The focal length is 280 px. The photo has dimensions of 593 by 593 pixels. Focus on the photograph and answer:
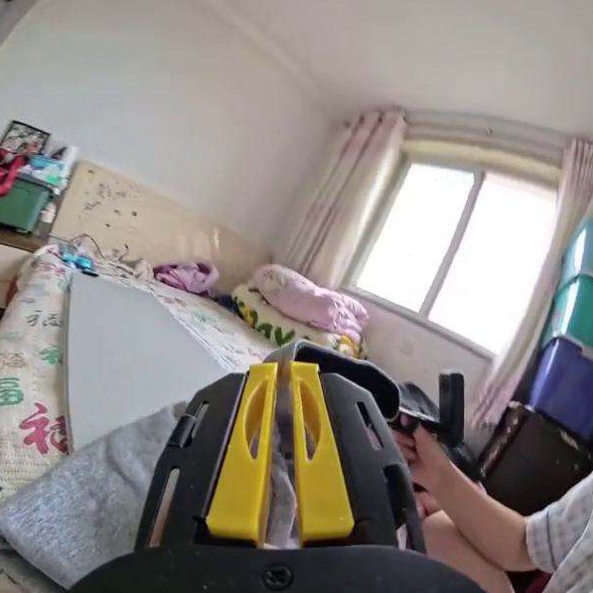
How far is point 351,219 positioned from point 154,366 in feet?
7.325

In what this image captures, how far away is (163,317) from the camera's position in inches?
42.26

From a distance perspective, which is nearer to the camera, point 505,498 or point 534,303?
point 505,498

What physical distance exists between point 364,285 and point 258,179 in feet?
4.711

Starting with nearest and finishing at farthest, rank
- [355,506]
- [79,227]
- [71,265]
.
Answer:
[355,506] → [71,265] → [79,227]

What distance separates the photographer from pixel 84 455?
240 mm

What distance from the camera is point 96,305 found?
2.751 feet

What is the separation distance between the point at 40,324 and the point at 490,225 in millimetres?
2795

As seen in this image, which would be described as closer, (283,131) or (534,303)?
(534,303)

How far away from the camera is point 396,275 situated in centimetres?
241.9

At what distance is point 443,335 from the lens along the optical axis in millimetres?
1861

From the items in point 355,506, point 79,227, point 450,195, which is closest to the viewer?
point 355,506

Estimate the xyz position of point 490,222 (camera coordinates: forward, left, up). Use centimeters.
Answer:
(202.1, -161.3, 70.3)

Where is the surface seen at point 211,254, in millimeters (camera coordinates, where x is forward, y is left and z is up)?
(2488, 772, 399)

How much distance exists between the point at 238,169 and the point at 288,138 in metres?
0.696

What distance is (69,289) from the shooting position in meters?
0.890

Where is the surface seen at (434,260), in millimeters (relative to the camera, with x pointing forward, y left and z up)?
(2234, -1168, 343)

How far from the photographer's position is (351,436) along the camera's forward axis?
0.077 m

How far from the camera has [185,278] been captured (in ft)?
6.867

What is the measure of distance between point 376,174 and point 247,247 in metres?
1.429

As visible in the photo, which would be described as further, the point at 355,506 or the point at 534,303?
the point at 534,303

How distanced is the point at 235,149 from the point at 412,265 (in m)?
1.880

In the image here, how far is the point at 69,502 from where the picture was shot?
166 millimetres
